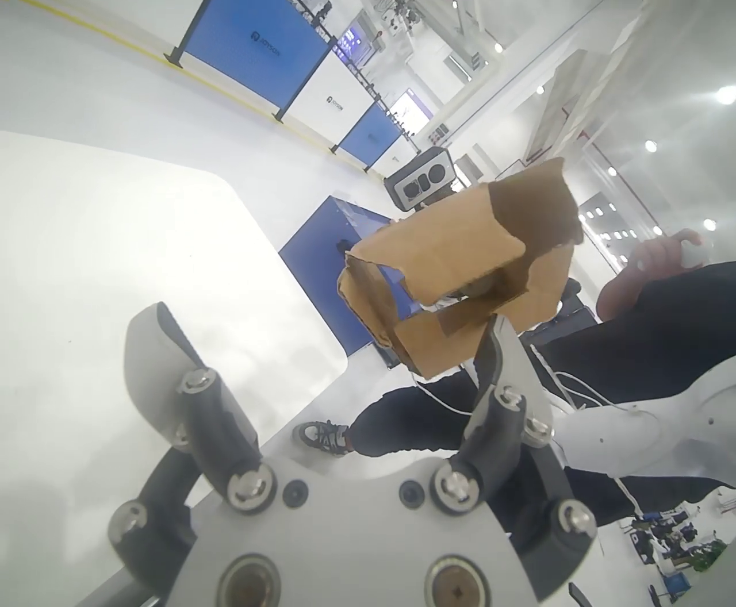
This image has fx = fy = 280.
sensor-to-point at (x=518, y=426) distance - 0.07m
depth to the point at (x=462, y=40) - 4.79m
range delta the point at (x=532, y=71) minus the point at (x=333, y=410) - 3.00m
